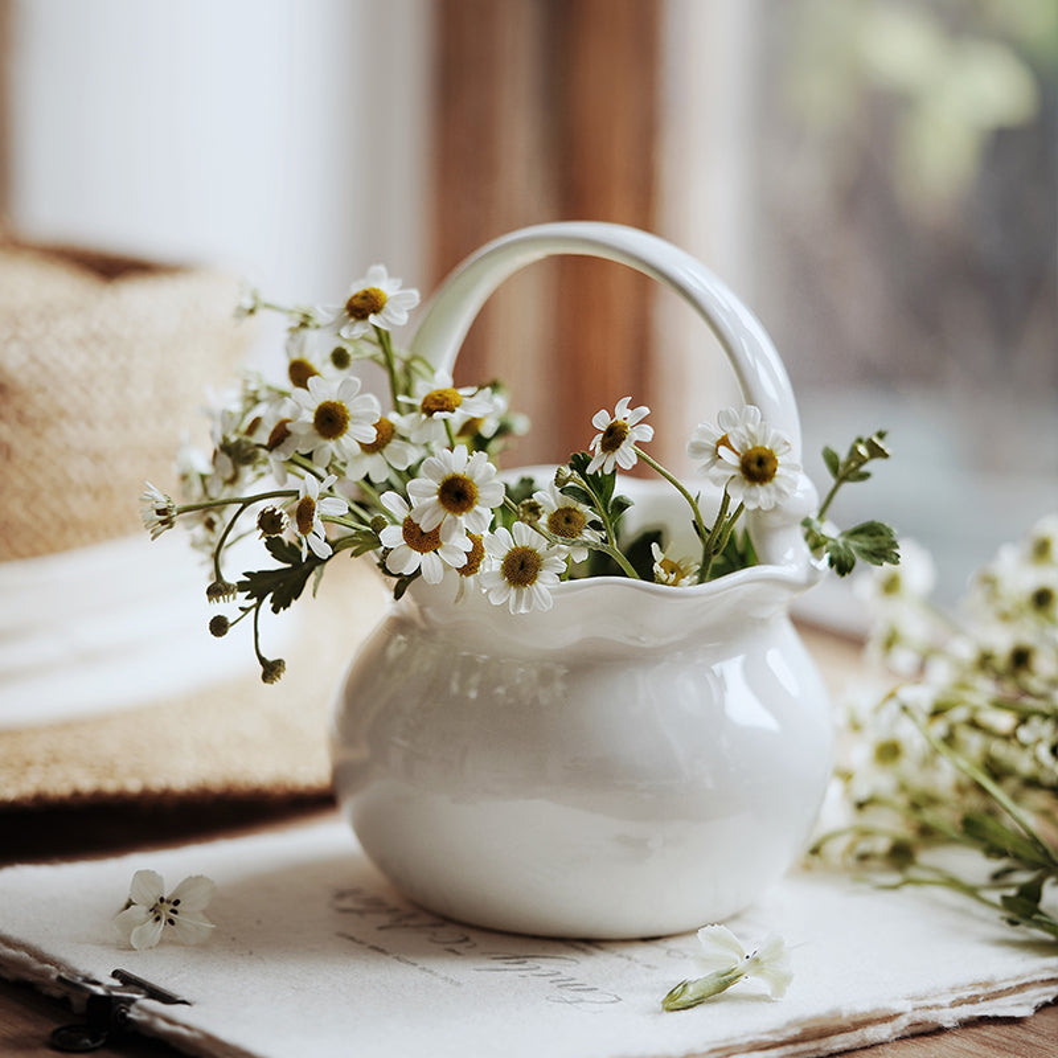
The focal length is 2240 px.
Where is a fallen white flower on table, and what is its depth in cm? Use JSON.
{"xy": [732, 968], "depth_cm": 49.9}
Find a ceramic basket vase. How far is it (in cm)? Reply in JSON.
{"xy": [597, 694], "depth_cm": 51.2}
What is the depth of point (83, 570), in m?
0.677
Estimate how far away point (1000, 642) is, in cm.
63.2
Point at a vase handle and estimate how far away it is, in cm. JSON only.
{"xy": [661, 269], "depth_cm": 52.0}
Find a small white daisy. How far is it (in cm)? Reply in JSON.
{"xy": [755, 463], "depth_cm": 48.7}
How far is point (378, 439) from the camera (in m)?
0.510
